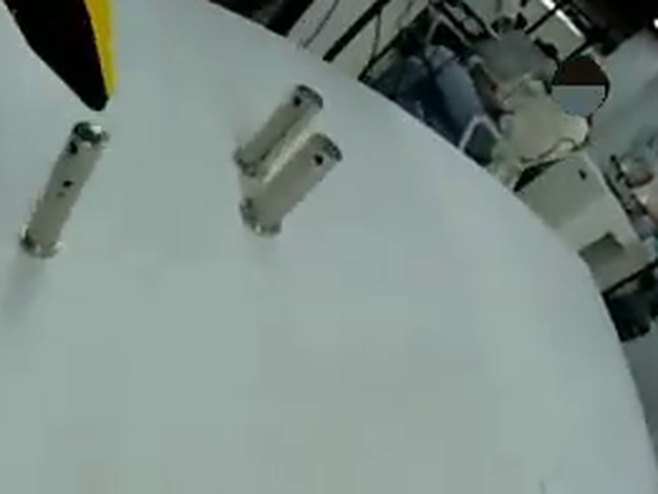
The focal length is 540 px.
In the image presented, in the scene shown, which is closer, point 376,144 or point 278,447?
point 278,447

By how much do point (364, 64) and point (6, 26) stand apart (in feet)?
6.72

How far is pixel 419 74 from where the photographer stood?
2028mm

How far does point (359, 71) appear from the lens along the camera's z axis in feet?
7.28

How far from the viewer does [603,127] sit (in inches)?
190.46

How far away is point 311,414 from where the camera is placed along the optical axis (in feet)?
0.81

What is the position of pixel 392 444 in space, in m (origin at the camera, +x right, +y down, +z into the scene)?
(0.037, 0.105, 0.277)

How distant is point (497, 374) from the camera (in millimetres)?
423

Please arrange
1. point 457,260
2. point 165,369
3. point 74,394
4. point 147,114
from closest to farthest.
point 74,394 → point 165,369 → point 147,114 → point 457,260

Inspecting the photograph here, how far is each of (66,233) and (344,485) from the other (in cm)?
17.3

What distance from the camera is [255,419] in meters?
0.22

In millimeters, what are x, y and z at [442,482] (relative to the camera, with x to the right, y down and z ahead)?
(73, 133, 292)

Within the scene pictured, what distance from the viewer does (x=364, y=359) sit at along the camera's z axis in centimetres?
30.3

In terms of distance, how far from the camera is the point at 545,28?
17.115ft

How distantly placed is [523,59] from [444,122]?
117.5cm

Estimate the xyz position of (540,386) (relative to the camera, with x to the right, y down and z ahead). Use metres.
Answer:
(0.211, 0.120, 0.484)

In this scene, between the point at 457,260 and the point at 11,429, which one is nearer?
the point at 11,429

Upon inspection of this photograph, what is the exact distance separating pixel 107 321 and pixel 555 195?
3.39 m

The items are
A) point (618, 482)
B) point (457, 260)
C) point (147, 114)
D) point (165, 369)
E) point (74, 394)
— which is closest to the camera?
point (74, 394)

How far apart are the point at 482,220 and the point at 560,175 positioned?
294.5 cm

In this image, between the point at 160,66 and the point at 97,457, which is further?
the point at 160,66

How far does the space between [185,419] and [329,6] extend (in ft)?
6.45

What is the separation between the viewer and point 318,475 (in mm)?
229
